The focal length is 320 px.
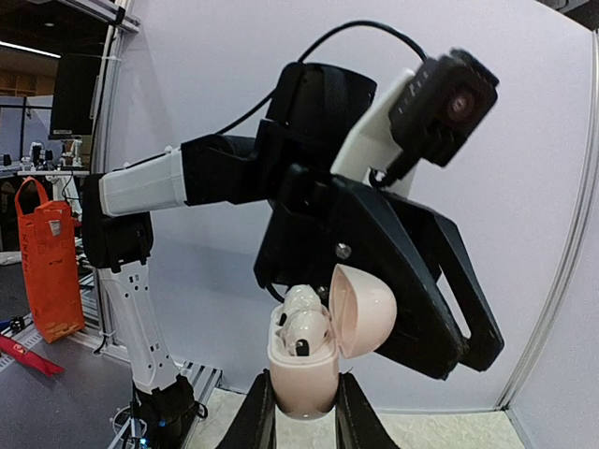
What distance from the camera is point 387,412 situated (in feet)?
2.039

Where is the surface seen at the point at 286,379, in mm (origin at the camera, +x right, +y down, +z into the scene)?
(-4, 40, 76)

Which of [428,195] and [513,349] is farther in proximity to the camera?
[513,349]

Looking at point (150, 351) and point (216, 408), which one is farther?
point (216, 408)

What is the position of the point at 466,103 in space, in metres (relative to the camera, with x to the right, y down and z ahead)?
(0.073, -0.053, 0.121)

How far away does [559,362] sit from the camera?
49.6 cm

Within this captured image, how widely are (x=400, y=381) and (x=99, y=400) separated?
25.33 inches

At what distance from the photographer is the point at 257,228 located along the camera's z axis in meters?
0.582

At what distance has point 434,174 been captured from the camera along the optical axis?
0.532 m

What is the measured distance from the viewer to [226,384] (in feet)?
2.207

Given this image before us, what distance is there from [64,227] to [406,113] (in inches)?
29.39

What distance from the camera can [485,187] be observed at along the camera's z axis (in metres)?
0.530

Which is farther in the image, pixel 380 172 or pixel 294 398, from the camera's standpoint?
pixel 380 172

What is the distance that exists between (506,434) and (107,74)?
115.7 cm

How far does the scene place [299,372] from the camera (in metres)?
0.075

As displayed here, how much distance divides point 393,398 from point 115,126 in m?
0.852

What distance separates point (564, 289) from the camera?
536 mm

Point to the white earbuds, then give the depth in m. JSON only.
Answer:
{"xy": [301, 317], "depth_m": 0.082}
